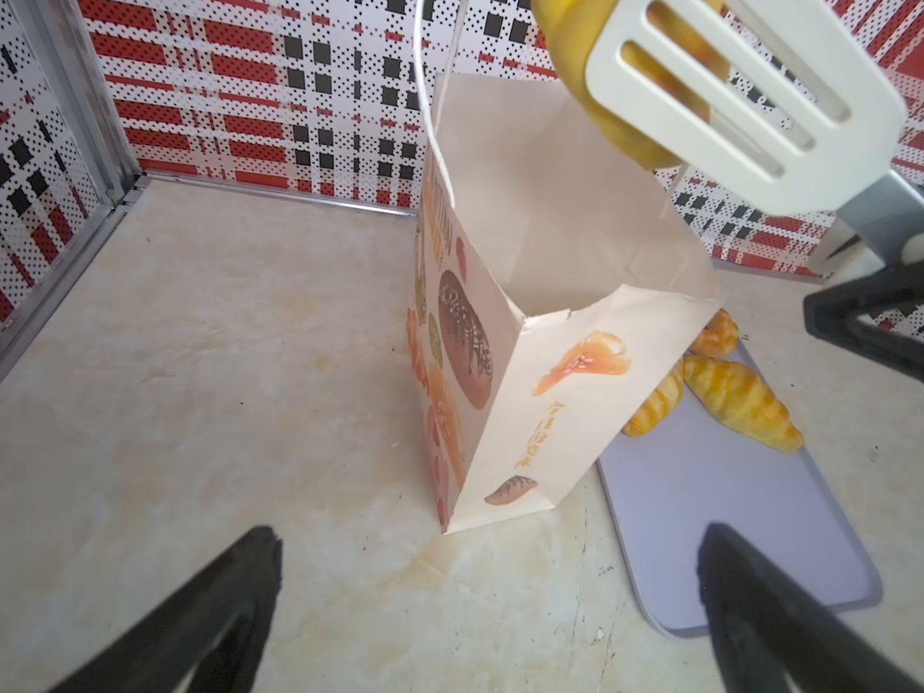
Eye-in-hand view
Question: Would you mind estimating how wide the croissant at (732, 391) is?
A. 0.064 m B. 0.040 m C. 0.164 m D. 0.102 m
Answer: A

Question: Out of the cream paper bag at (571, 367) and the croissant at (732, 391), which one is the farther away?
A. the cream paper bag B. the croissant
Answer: B

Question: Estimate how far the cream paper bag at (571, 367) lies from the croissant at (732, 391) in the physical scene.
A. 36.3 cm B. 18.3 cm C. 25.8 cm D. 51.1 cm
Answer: A

